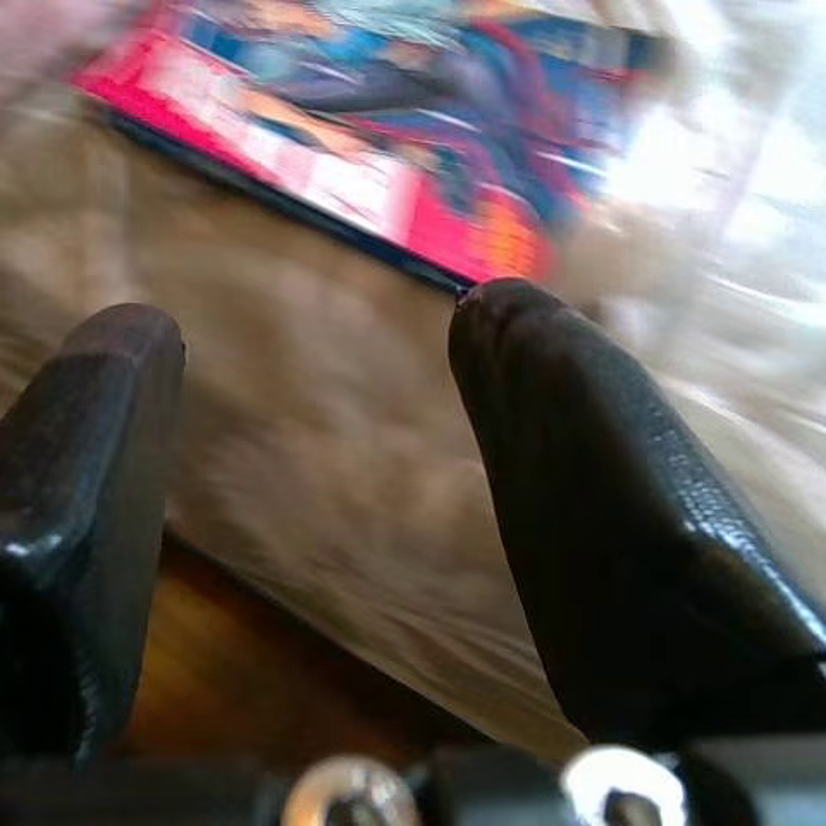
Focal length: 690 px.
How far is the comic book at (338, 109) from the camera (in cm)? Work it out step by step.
True size ≈ 22.4 cm
Edges: (109, 52), (603, 175)
Apparent size = √((603 - 109)² + (175 - 52)²) = 509 px
Distance from the camera = focal length · true size / apparent size = 690 · 22.4 / 509 = 30.4 cm
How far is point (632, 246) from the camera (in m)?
0.261
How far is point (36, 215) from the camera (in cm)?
31.2
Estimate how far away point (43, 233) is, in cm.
31.1
